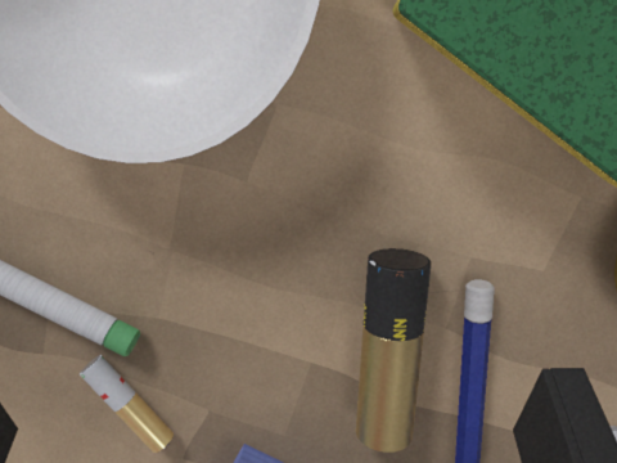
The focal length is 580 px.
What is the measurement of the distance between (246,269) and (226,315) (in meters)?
0.02

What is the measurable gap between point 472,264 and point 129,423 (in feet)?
0.47

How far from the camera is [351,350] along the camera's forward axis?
0.719ft

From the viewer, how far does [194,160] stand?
0.659ft

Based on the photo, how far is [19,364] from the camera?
0.771ft

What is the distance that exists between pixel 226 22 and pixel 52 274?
116mm

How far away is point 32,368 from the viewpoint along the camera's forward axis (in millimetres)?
235

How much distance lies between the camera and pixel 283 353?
0.729ft

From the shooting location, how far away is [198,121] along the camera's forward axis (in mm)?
175

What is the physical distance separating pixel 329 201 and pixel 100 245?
8.7 centimetres

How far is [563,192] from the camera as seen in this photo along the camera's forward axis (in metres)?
0.19

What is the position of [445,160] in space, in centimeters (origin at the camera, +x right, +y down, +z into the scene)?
(4.5, -2.4, 19.3)

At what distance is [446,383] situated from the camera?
220 mm

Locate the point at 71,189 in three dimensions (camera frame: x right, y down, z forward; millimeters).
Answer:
(-85, -15, 209)

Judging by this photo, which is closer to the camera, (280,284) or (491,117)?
(491,117)

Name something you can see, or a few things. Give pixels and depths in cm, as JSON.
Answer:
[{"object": "sponge", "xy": [594, 80], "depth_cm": 14.5}, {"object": "pencil", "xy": [473, 369], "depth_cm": 20.7}, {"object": "marker", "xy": [17, 286], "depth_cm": 21.2}, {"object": "battery", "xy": [391, 347], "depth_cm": 19.4}]

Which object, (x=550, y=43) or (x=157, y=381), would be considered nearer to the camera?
(x=550, y=43)
